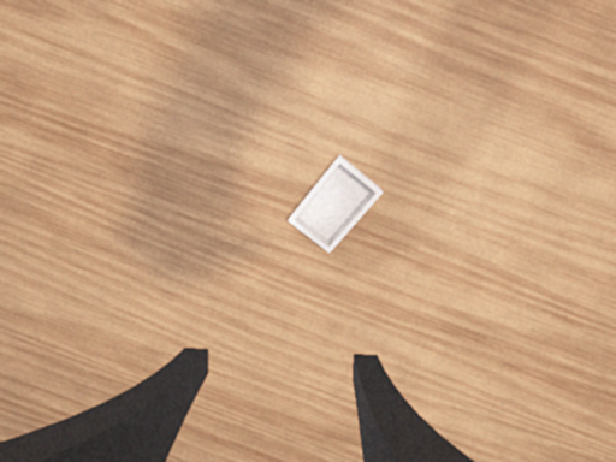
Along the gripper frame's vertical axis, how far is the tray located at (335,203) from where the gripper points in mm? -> 31 millimetres up
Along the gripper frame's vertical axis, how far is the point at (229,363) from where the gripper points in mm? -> 199 millimetres down
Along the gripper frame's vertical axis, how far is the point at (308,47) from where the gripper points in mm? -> 196 millimetres up
